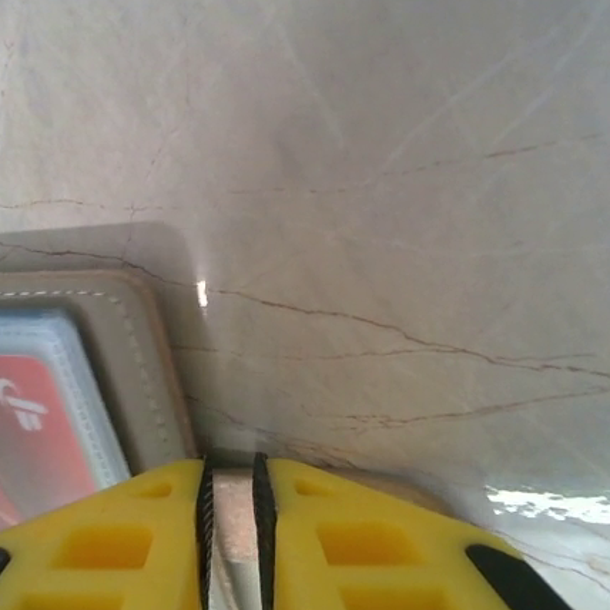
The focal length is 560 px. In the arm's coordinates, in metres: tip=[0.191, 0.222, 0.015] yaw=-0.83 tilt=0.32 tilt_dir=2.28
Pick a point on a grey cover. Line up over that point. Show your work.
Grey cover: pixel (131, 347)
Spot straight below the gripper: (244, 460)
Error right in the picture: about -0.017 m
Error up in the picture: about 0.025 m
Picture right, in the arm's axes = (cos(yaw), sin(yaw)) = (cos(-0.83), sin(-0.83)) = (0.675, -0.738)
Picture up, in the arm's axes = (-sin(yaw), cos(yaw)) = (0.738, 0.675)
Move = error right * picture right + error up * picture up = -0.017 * (0.675, -0.738) + 0.025 * (0.738, 0.675) = (0.007, 0.029) m
Target = tip + move = (0.191, 0.222) + (0.007, 0.029) = (0.198, 0.251) m
Distance to move = sqrt(0.007^2 + 0.029^2) = 0.030 m
Lined up to begin with (within 0.02 m)? 0.030 >= 0.02, so no
